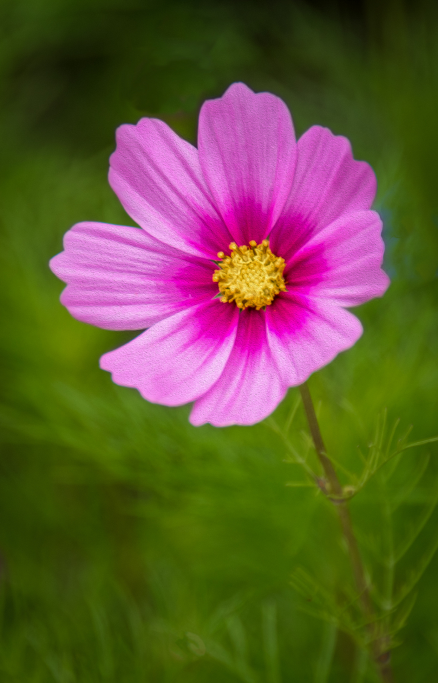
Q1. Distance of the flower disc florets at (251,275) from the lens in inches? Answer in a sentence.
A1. It's roughly 7.4 in from the lens.

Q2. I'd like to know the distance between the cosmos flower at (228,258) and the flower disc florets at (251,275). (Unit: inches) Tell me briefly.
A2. Roughly 0.3 in.

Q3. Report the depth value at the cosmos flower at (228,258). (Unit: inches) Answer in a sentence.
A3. It's roughly 7.5 in from the lens.

